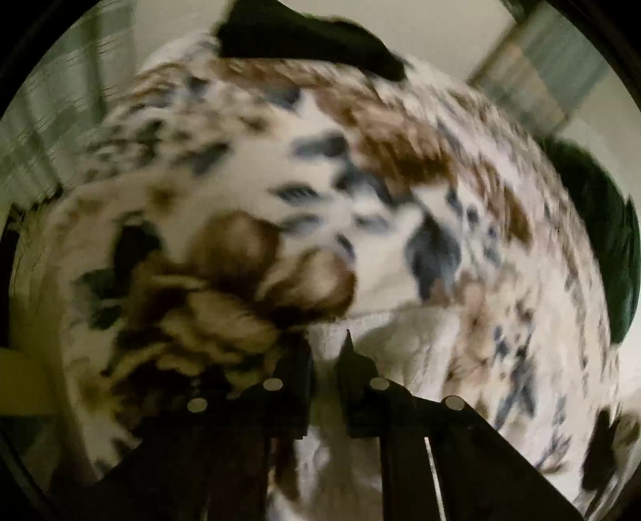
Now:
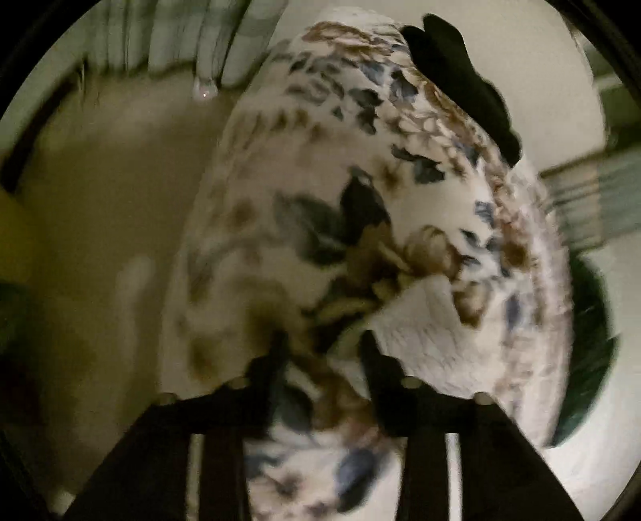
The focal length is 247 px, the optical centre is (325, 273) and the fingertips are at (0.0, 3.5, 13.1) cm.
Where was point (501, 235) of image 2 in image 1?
[365, 159]
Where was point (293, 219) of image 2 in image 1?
[83, 298]
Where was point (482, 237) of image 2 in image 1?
[320, 180]
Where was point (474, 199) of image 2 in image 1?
[288, 142]
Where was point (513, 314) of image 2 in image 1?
[438, 254]
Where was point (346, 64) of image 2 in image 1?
[136, 110]
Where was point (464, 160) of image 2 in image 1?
[266, 110]
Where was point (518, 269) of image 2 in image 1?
[421, 186]
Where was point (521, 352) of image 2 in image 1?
[490, 296]
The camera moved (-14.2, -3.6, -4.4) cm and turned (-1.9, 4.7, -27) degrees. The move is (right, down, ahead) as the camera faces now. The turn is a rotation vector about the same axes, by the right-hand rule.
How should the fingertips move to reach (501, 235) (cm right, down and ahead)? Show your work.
Match in image 1: (365, 159)
Lens distortion: too large to triangulate
Depth by eye: about 20.3 cm
Right of the camera: about 17.9 cm
Down from the camera: about -3.8 cm
From the fingertips = (right, down, depth) - fingertips = (17.9, -3.8, 20.3) - (0.0, 3.5, 13.1) = (17.9, -7.3, 7.2) cm
Would closing now pinch that exact spot? no
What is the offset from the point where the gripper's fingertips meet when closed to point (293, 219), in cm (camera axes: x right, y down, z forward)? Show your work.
Match in image 1: (83, 298)
Lens distortion: too large to triangulate
Depth by eye: about 13.6 cm
Right of the camera = (x - centre x) * depth / focal length = (293 - 325) * 13.6 / 247 = -1.8 cm
Down from the camera = (y - centre y) * depth / focal length = (219 - 273) * 13.6 / 247 = -3.0 cm
From the fingertips = (right, down, depth) - fingertips = (-1.8, -3.0, 13.6) - (0.0, 3.5, 13.1) = (-1.8, -6.5, 0.5) cm
Would closing now pinch that exact spot? no
